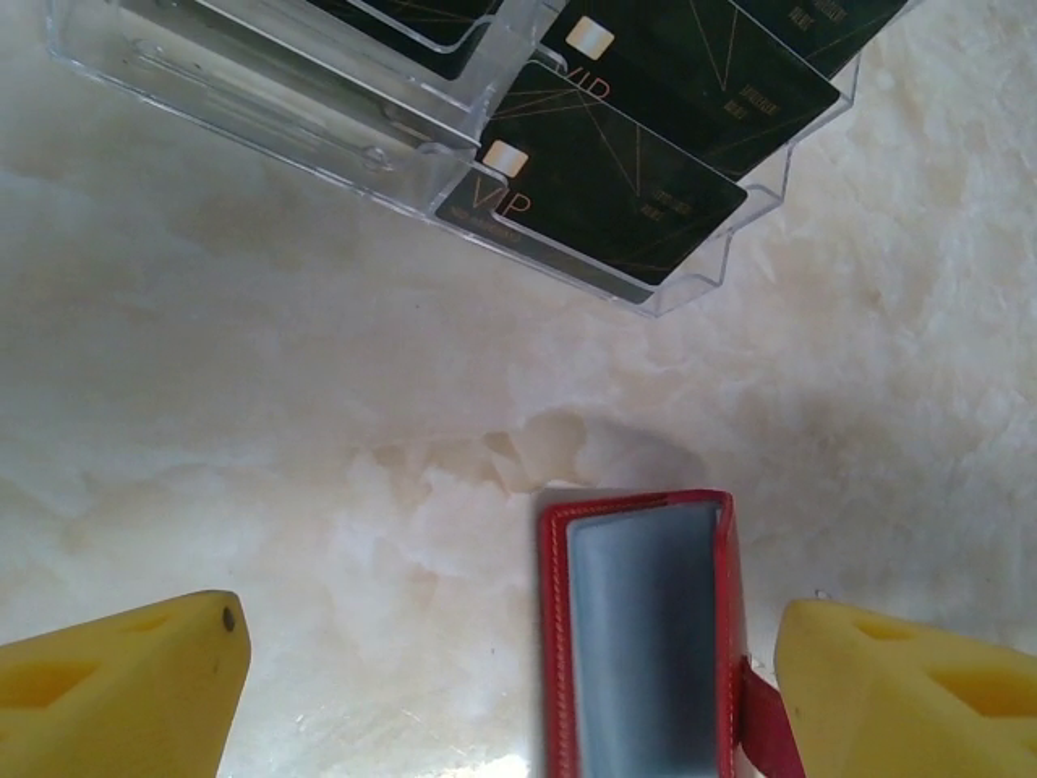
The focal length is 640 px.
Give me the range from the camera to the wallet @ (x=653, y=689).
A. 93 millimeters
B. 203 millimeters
B
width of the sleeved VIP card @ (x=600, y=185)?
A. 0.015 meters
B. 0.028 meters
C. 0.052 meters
C
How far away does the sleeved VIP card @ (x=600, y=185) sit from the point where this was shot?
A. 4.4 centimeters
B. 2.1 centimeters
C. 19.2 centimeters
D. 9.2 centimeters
C
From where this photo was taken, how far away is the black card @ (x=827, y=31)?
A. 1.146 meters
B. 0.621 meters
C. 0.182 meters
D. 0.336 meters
C
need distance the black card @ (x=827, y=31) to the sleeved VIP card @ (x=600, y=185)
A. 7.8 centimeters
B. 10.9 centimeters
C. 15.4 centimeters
A
